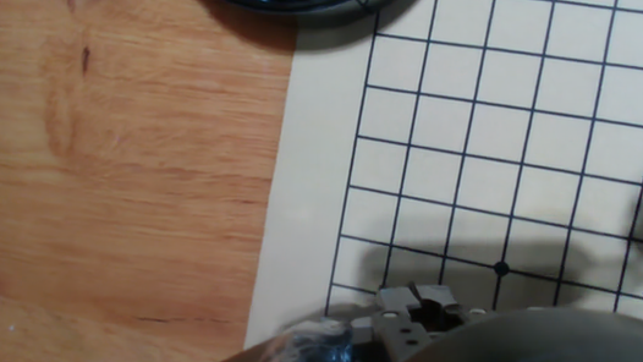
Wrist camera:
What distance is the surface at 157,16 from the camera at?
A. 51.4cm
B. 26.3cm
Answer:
B
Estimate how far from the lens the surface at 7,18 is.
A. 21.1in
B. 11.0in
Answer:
B
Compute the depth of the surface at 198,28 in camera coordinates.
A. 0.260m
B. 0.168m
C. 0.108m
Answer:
A
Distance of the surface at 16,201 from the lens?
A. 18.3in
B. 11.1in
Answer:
B
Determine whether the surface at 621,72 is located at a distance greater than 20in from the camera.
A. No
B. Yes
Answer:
A
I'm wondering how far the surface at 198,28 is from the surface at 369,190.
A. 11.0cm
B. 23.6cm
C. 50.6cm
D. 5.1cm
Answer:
A
